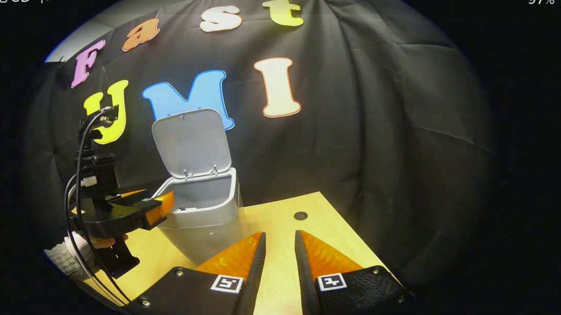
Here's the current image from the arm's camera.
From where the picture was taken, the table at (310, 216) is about twenty-four inches away.
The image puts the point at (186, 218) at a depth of ten inches.
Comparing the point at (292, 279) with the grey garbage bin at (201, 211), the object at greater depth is the point at (292, 279).
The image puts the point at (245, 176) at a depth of twenty-nine inches.
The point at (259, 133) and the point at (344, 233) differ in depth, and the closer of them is the point at (344, 233).
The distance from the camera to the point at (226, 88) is twenty-three inches.
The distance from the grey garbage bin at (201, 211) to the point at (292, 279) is thirteen inches.
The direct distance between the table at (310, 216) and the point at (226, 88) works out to twenty-six inches.
